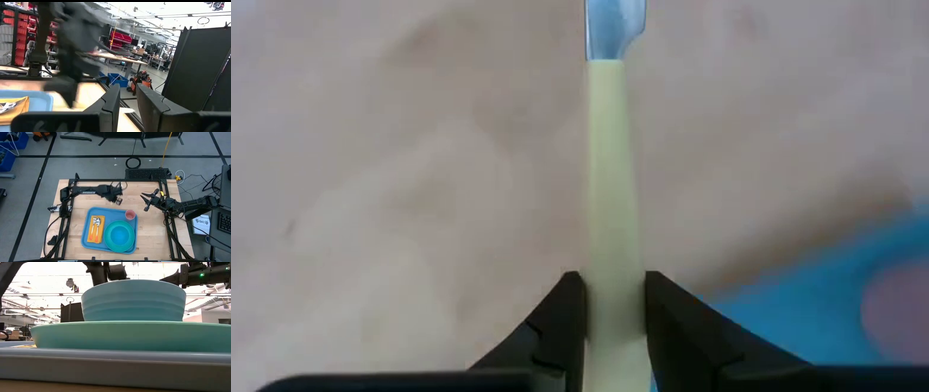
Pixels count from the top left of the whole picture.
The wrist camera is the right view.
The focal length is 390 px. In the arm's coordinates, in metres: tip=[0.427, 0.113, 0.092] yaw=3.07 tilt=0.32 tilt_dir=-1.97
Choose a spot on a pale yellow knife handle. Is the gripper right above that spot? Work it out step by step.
Pale yellow knife handle: at (608, 178)
Where the gripper would land: (608, 284)
Error right in the image ≈ -0.001 m
Error up in the image ≈ 0.029 m
Image right, in the arm's axes = (cos(yaw), sin(yaw)) = (cos(3.07), sin(3.07)) = (-0.997, 0.072)
Image up, in the arm's axes = (-sin(yaw), cos(yaw)) = (-0.072, -0.997)
Move = error right · image right + error up · image up = -0.001 · (-0.997, 0.072) + 0.029 · (-0.072, -0.997) = (-0.001, -0.029) m
Goal = tip + move = (0.427, 0.113) + (-0.001, -0.029) = (0.426, 0.084) m
Distance to move = √((-0.001)² + (-0.029)²) = 0.029 m
Lined up (within 0.02 m)? 0.029 ≥ 0.02, so no
